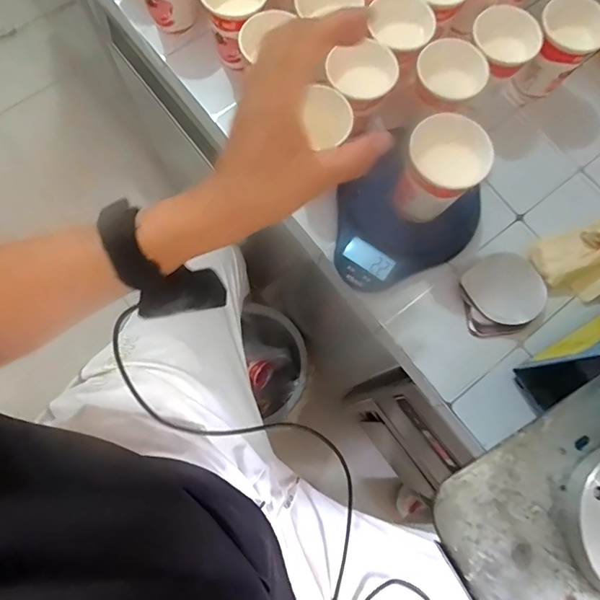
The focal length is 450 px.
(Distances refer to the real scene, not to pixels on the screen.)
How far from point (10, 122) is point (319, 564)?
1.64 meters

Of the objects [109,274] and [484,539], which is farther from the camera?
[109,274]

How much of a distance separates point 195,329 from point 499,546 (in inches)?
16.66

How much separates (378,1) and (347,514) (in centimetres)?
57.1

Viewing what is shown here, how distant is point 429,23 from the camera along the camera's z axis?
1.484 feet

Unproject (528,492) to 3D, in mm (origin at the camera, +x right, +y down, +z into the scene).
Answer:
(151, 128, 300)

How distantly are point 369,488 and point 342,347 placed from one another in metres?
0.42

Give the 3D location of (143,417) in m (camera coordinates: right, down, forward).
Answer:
(-0.166, 0.125, 0.481)

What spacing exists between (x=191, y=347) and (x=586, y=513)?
44.7 centimetres

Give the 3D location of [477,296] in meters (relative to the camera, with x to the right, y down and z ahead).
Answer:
(0.176, -0.004, 0.450)

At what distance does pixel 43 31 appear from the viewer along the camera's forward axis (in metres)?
1.50

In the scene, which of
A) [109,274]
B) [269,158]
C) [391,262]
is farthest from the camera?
[391,262]

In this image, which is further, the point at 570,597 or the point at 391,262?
the point at 391,262

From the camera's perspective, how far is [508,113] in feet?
1.75

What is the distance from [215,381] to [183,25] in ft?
1.39

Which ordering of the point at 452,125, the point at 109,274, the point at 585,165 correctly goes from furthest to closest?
the point at 585,165 > the point at 452,125 > the point at 109,274

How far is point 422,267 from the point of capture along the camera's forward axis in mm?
462

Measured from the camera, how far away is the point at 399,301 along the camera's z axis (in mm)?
462

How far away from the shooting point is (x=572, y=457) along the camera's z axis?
1.009ft

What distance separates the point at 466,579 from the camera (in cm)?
28.4

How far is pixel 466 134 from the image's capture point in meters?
0.38

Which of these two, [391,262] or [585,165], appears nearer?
[391,262]

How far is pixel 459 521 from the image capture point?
0.962 feet
